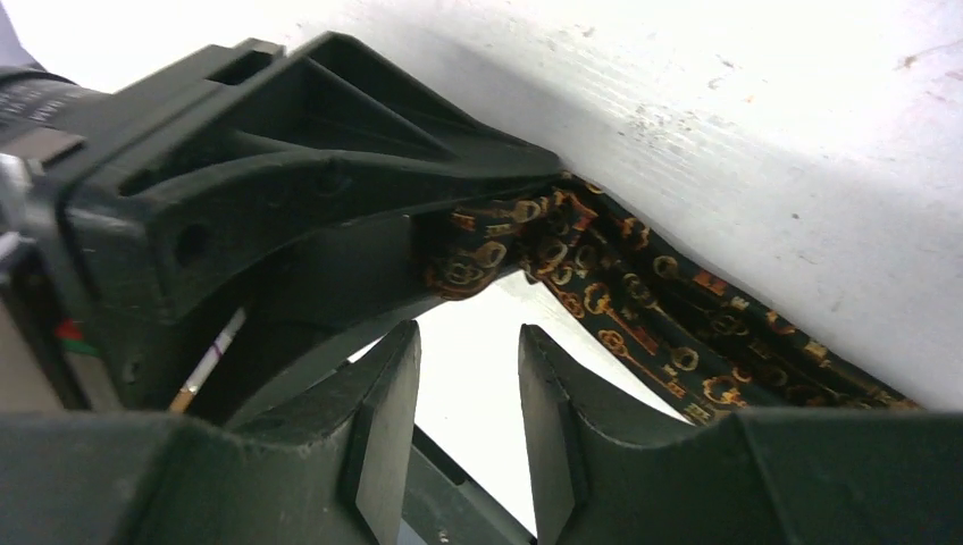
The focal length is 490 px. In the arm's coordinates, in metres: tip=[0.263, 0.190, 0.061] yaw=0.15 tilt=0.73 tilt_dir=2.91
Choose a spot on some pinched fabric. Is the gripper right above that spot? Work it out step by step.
Pinched fabric: pixel (713, 351)
Where the gripper would land: (557, 260)
Error right in the picture: about 0.060 m
Error up in the picture: about -0.002 m
Picture right, in the arm's axes = (cos(yaw), sin(yaw)) = (cos(0.15), sin(0.15)) = (0.989, 0.149)
Picture up, in the arm's axes = (-sin(yaw), cos(yaw)) = (-0.149, 0.989)
Move = error right * picture right + error up * picture up = 0.060 * (0.989, 0.149) + (-0.002) * (-0.149, 0.989) = (0.060, 0.007) m
New position = tip + move = (0.263, 0.190) + (0.060, 0.007) = (0.323, 0.197) m
Distance to move = sqrt(0.060^2 + 0.007^2) = 0.060 m
Lined up (within 0.02 m)? 0.060 >= 0.02, so no
